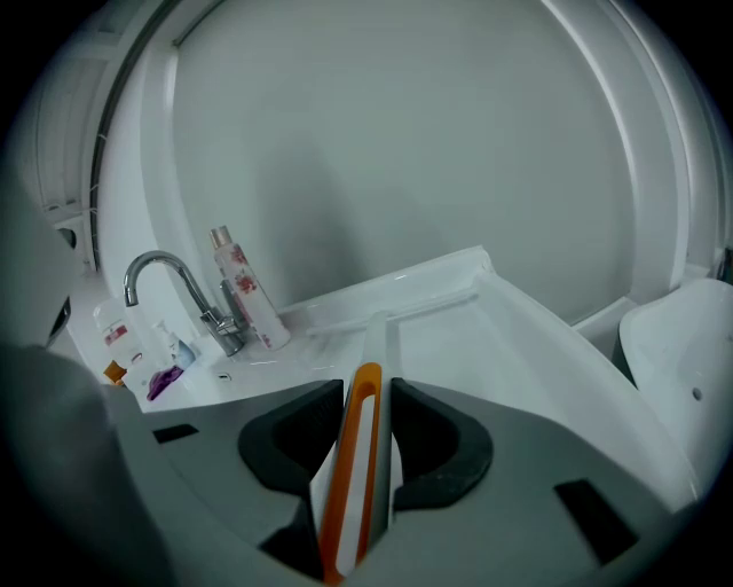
whats closer to the camera the spot at (215, 294) or the spot at (408, 194)
Answer:
spot at (408, 194)
From this vantage point, how far off is the spot at (410, 194)? (in m) Roughly is fine. Number only.
Answer:
0.31
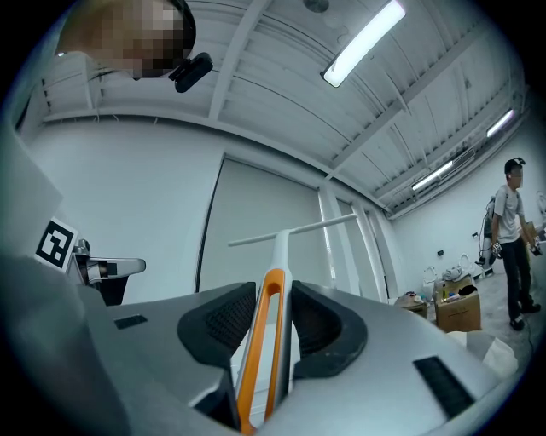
whats closer to the camera the spot at (375, 208) or the spot at (322, 116)
Answer:
spot at (322, 116)
From this vantage point, how far off is the spot at (270, 243)? (in m) Roughly is fine. Number only.
Answer:
1.20
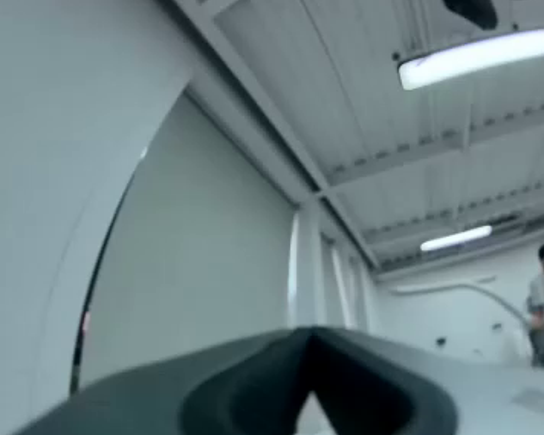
whats closer to the camera the spot at (361, 9) or the spot at (336, 63)
Answer:
spot at (361, 9)
From this vantage point, how far off is the spot at (442, 251)? (in m) Roughly is fine. Number only.
Answer:
3.60
